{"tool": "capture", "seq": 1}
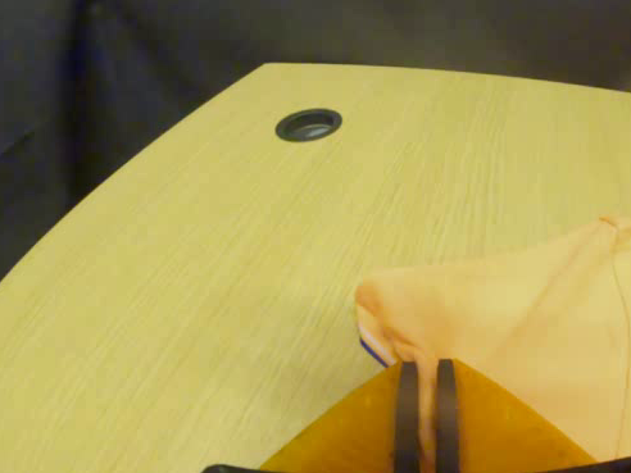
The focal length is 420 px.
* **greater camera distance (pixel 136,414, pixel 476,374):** Pixel 136,414
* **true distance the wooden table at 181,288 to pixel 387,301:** 4.7 inches
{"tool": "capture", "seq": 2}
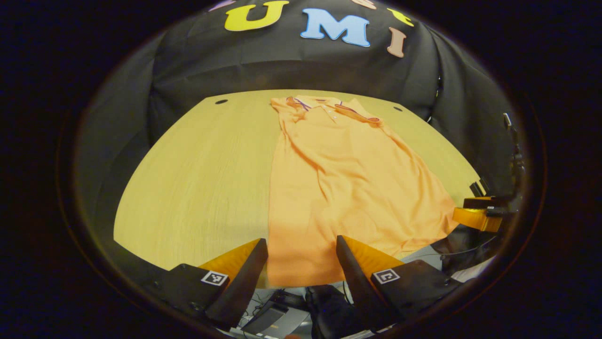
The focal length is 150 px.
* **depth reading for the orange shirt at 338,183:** 9.7 inches
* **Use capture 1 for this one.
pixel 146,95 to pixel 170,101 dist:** 2.7 inches
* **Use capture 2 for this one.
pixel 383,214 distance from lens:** 8.0 inches
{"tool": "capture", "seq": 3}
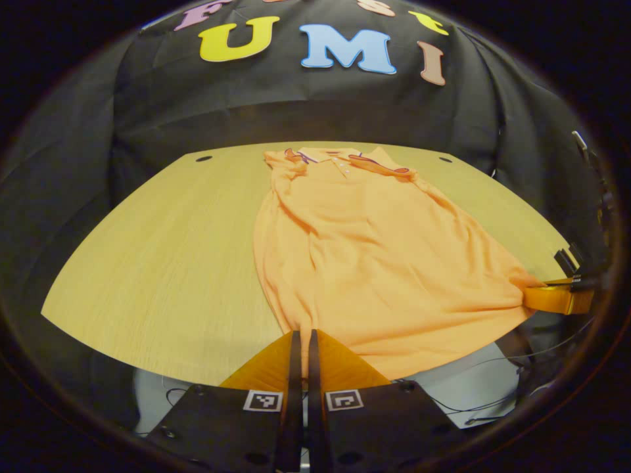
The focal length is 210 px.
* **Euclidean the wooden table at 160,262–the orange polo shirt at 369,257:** 10.6 inches
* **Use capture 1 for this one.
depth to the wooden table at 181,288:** 8.8 inches
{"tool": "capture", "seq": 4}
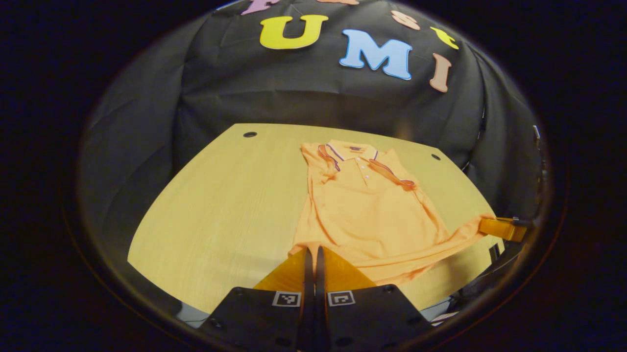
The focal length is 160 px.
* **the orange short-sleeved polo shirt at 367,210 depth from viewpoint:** 12.4 inches
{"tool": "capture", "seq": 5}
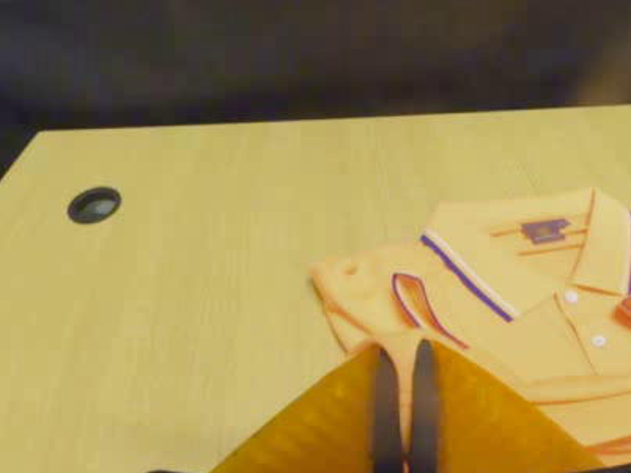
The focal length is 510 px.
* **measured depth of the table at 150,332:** 14.0 inches
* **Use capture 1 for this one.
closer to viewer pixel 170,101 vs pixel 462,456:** Pixel 462,456
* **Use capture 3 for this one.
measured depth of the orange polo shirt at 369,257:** 9.2 inches
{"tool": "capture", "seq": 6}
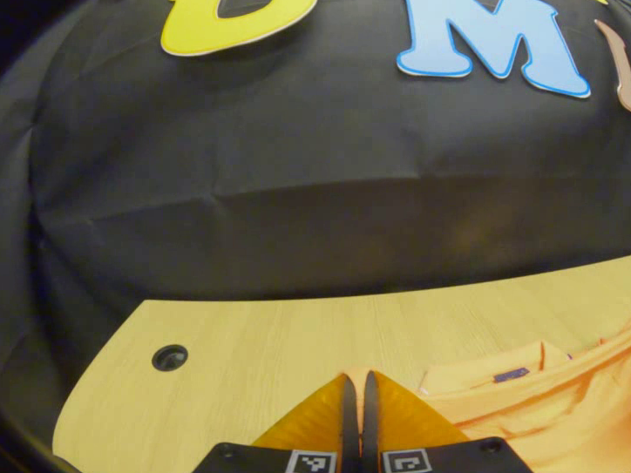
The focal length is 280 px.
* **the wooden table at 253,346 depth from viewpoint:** 12.7 inches
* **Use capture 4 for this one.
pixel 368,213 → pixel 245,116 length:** 30.7 inches
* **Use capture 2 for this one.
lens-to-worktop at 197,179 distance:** 9.5 inches
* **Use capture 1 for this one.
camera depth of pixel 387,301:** 6.7 inches
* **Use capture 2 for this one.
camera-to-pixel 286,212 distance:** 8.3 inches
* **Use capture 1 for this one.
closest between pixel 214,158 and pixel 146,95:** Pixel 214,158
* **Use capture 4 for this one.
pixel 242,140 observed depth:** 22.4 inches
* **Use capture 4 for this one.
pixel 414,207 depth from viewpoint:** 12.6 inches
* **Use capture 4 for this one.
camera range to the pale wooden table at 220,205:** 11.9 inches
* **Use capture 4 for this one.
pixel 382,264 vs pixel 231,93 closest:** Pixel 382,264
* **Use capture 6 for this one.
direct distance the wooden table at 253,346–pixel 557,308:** 17.0 inches
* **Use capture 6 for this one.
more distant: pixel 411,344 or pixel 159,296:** Pixel 159,296
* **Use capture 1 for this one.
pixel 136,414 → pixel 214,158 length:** 8.9 inches
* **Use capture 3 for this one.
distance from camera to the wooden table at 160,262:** 8.8 inches
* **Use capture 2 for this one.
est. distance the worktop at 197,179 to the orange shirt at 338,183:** 10.3 inches
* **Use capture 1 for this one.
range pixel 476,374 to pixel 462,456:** 1.9 inches
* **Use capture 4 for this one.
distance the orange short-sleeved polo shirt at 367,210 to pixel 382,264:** 5.4 inches
